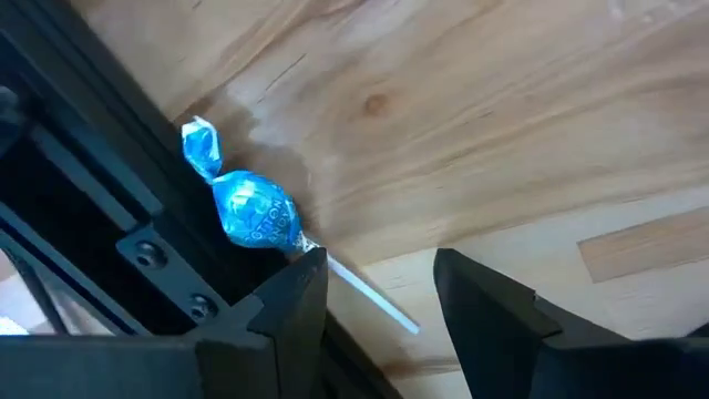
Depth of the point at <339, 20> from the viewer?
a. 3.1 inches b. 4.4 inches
a
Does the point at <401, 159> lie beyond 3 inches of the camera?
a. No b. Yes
b
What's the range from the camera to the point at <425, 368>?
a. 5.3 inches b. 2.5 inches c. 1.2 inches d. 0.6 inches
a
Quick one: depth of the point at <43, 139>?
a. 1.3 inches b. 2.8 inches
b
